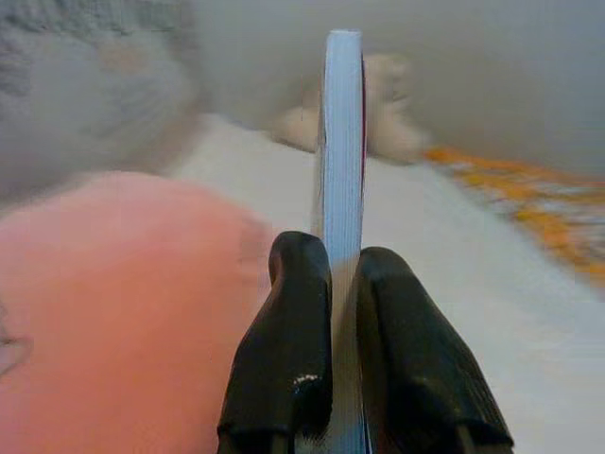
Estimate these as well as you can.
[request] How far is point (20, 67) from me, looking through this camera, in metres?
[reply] About 0.414 metres from the camera.
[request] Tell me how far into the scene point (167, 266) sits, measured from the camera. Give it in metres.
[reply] Close to 0.298 metres.
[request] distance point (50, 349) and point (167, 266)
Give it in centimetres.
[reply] The distance is about 9.8 centimetres.
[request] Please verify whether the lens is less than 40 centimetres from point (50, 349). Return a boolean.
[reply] true
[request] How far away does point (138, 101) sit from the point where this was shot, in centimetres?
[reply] Looks like 71.4 centimetres.
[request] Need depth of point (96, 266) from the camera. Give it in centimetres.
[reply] Somewhere near 27.1 centimetres.
